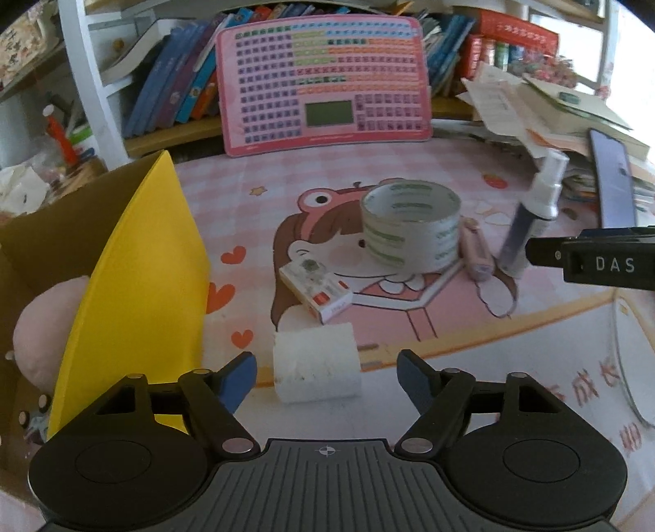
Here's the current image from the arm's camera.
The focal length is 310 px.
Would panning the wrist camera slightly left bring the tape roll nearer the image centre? No.
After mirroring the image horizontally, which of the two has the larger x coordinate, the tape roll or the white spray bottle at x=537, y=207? The tape roll.
